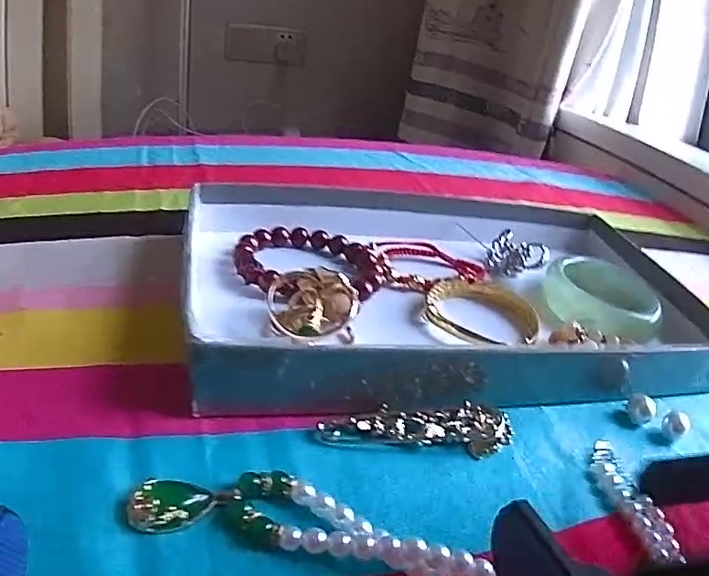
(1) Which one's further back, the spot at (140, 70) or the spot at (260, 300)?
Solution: The spot at (140, 70), I'd say.
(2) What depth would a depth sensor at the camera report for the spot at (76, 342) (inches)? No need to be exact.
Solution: The depth is 9 inches.
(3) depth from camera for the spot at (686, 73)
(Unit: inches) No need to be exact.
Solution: Around 36 inches.
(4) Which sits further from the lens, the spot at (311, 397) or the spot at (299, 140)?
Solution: The spot at (299, 140) is further.
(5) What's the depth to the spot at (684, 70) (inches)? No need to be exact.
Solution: It's 36 inches away.
